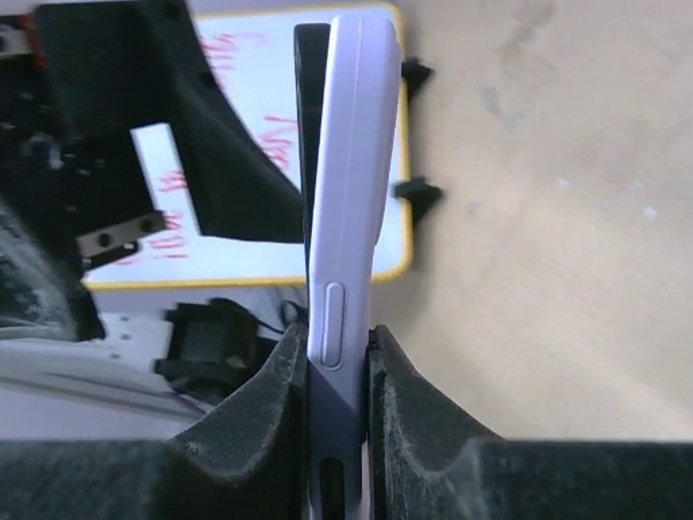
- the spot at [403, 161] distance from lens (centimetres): 51.5
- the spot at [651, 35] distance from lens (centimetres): 34.1
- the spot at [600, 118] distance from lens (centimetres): 35.7
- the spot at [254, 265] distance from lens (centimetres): 46.8
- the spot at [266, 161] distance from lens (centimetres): 21.1
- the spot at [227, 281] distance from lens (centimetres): 46.1
